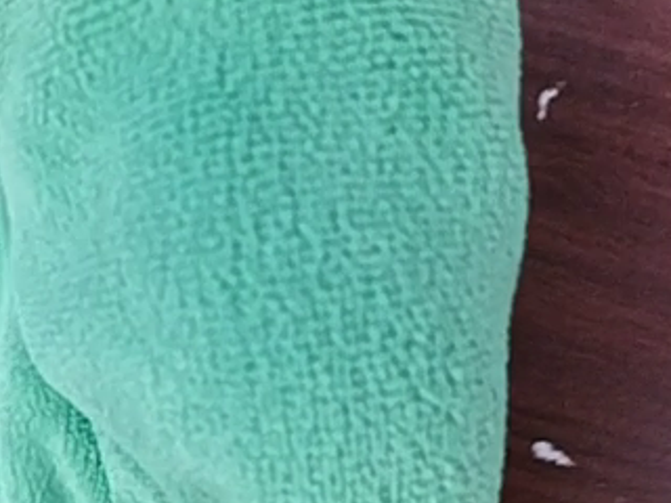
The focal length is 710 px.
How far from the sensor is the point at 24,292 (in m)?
0.08

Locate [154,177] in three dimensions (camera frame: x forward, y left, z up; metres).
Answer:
(0.067, 0.017, 0.007)

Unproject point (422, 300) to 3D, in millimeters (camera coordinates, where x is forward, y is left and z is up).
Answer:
(61, -8, -4)

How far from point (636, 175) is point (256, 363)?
3.82 inches

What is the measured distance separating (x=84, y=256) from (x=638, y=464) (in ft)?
0.37

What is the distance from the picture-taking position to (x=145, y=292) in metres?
0.07

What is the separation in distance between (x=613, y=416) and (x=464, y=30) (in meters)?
0.10

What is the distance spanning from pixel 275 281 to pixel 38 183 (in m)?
0.03

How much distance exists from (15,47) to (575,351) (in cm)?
10.9

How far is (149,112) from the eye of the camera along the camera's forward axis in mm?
67

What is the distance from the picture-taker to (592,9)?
13.0cm

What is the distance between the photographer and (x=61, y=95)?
0.07 meters

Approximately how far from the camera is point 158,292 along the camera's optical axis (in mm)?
67

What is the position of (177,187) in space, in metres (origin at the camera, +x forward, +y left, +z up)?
(0.066, 0.015, 0.006)

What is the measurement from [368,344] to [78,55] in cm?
4.2

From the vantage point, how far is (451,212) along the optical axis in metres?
0.06

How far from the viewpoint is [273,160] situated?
0.06 meters

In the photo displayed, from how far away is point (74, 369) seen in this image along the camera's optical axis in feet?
0.25
